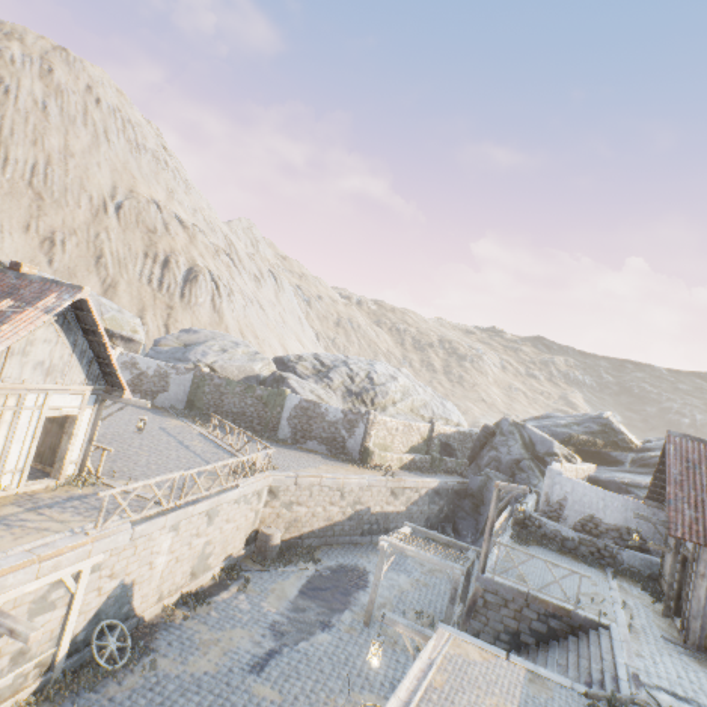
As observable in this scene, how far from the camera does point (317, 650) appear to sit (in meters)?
16.0

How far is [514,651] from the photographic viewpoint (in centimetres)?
1560

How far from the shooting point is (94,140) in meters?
74.0

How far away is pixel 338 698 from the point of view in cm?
1404

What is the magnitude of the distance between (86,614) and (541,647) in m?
12.8

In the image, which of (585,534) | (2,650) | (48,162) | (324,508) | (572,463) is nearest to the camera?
(2,650)

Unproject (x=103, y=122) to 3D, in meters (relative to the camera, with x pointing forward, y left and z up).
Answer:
(78.82, 40.95, 38.07)

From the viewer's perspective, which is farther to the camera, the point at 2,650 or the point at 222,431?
the point at 222,431

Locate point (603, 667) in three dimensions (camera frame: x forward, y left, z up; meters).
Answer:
(12.36, -6.29, -7.80)

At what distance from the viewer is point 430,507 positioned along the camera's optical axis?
2977 centimetres

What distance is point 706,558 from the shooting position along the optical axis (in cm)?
1418

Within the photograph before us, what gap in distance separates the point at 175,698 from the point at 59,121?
8133 centimetres

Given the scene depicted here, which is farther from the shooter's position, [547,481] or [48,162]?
[48,162]

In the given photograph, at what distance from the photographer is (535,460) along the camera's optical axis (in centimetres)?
3139

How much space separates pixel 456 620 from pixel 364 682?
5.02 meters

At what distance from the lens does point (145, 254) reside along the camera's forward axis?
2489 inches

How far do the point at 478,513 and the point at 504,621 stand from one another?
1426 centimetres

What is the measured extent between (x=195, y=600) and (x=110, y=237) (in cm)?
5587

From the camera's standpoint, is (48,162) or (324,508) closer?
(324,508)

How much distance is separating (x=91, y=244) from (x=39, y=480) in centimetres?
5120

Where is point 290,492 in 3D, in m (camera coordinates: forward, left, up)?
(23.25, 2.89, -6.42)

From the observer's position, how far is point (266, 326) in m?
74.4

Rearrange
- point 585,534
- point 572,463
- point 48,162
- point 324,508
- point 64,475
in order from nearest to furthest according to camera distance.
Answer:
point 64,475, point 585,534, point 324,508, point 572,463, point 48,162
